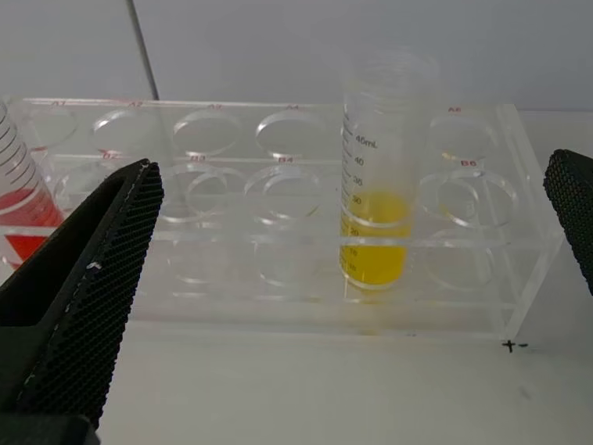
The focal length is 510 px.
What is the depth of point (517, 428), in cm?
20.1
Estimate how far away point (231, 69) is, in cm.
33.6
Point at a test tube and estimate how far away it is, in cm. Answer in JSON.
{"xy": [385, 125], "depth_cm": 15.9}
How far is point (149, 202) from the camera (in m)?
0.119
